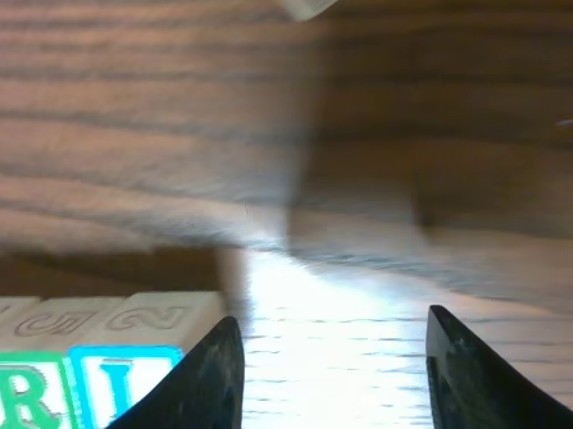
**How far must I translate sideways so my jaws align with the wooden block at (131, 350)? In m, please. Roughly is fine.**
0.05 m to the left.

